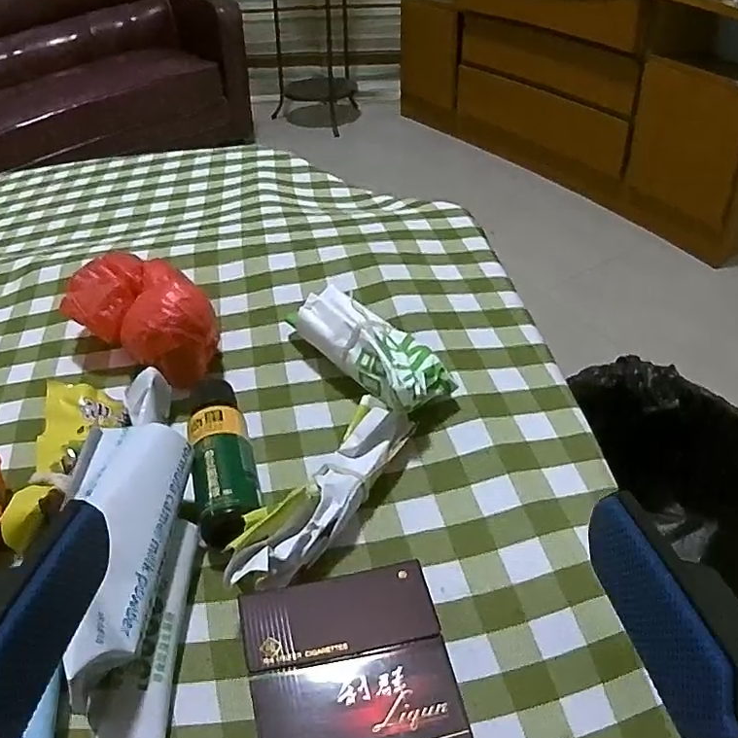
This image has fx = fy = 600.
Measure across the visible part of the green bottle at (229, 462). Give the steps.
True span ≈ 2.2 cm
Opposite edges: (192, 467), (253, 459)
Span in the image = √((253 - 192)² + (467 - 459)²) = 62 px
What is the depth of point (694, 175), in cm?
129.1
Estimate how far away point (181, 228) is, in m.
0.388
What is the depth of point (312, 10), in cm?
202.1
